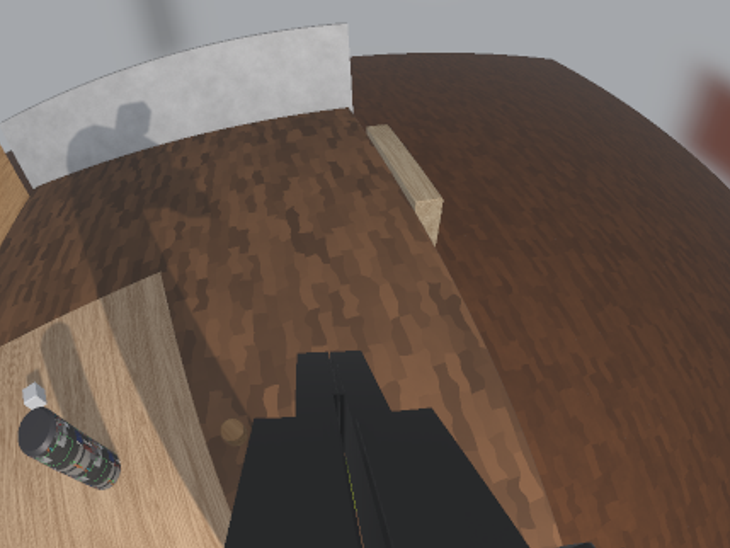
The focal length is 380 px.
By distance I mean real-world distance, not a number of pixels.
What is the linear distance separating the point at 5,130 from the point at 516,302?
1.96m

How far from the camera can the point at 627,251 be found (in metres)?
1.85

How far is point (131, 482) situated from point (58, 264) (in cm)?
48.8

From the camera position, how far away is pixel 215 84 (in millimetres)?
809

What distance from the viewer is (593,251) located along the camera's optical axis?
1.84 m

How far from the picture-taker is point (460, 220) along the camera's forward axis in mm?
1967

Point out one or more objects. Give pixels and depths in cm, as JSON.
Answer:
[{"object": "can", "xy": [67, 450], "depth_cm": 25.0}, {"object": "cube", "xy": [34, 395], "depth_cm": 35.7}, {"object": "cylinder", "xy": [233, 433], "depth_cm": 36.2}]

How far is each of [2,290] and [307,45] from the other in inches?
35.08

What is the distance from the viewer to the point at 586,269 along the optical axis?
5.716ft

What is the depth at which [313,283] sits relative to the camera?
53.5 centimetres

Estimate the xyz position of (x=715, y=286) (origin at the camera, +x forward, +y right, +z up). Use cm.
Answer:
(168.5, 221.6, -3.6)

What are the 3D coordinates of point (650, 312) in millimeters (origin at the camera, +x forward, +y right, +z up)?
(1560, 1464, -166)

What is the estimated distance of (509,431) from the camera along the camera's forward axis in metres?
0.39

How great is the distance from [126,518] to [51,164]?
977 millimetres

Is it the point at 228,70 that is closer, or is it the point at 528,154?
the point at 228,70

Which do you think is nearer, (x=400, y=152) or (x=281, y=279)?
(x=281, y=279)

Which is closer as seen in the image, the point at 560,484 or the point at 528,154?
the point at 560,484

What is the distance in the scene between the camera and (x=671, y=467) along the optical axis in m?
1.04
